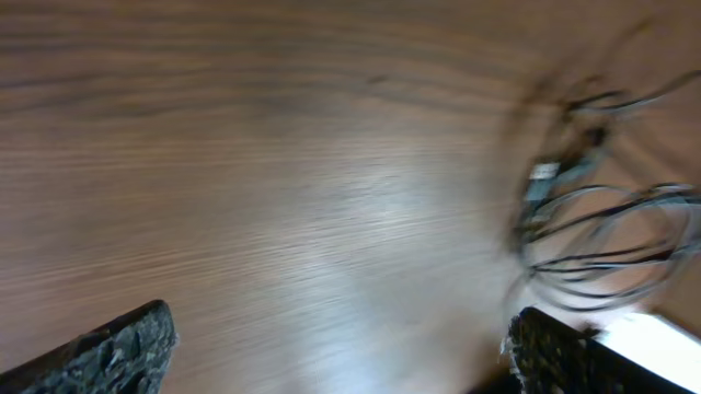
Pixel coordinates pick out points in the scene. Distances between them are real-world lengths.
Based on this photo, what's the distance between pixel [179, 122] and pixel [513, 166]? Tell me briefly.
Around 21.5cm.
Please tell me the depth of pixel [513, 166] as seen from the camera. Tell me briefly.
I'd say 25.1cm.
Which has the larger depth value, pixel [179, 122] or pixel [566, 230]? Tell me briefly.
Pixel [566, 230] is farther.
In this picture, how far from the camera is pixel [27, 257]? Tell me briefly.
12.2cm.
